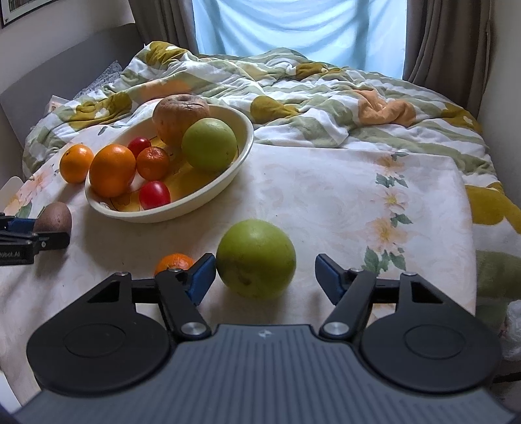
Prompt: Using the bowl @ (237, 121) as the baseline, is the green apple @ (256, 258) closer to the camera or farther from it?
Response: Closer.

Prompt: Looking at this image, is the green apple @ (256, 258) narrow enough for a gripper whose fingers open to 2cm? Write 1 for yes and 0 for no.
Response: 0

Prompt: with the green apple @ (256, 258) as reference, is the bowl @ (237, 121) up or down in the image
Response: Up.

